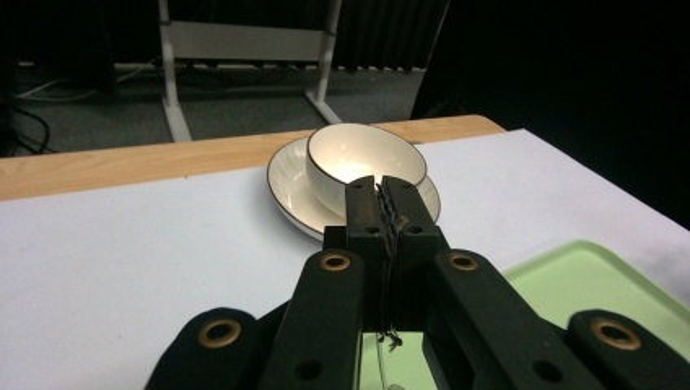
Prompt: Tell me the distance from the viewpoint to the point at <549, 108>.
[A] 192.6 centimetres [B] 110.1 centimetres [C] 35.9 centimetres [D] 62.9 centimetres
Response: B

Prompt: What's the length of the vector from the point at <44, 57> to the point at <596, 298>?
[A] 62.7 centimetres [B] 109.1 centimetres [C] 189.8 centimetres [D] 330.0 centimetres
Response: C

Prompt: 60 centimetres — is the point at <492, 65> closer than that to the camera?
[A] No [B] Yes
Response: A

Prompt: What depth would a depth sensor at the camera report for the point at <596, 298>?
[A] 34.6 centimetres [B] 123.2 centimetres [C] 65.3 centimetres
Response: A

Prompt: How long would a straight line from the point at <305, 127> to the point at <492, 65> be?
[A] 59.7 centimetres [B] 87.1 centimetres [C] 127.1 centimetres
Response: B

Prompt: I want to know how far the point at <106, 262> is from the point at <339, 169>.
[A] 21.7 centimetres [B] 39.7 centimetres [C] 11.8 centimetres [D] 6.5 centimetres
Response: A

